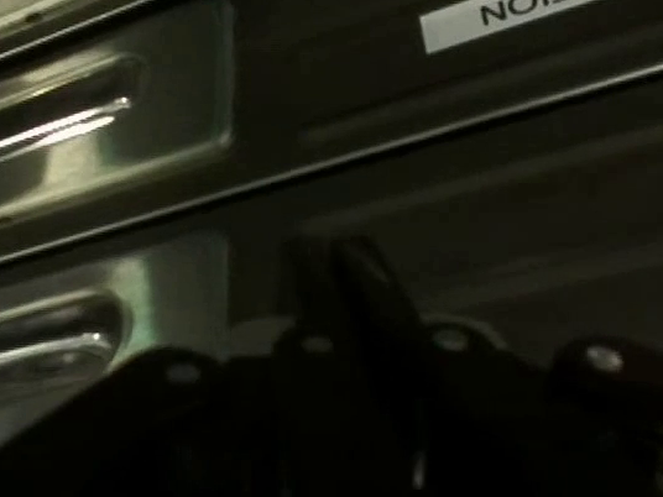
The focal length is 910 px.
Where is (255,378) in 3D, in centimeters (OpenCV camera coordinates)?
(-1.1, 1.8, 12.6)

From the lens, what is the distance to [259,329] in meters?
0.181

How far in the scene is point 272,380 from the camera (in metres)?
0.121

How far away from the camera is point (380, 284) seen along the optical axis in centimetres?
15.3

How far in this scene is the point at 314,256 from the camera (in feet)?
0.536

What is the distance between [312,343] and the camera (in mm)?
129

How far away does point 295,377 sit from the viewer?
0.118 meters

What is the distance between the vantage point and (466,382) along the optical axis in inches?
4.65

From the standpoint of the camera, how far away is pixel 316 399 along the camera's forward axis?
4.25 inches

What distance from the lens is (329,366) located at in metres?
0.122
